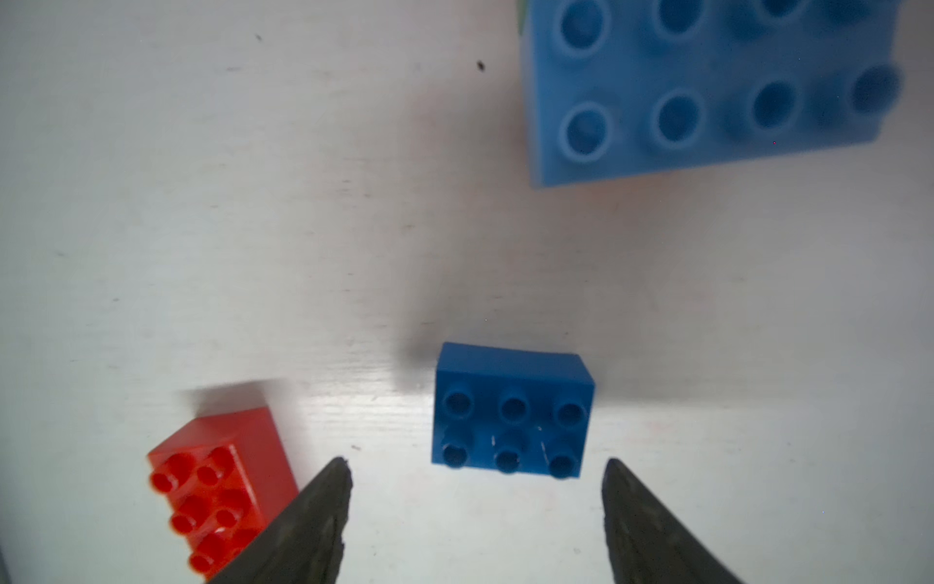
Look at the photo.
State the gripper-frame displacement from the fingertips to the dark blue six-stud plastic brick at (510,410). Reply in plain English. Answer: From the current fingertip position, the dark blue six-stud plastic brick at (510,410) is reached by moving 0.5 in right, 0.5 in up and 0.4 in forward.
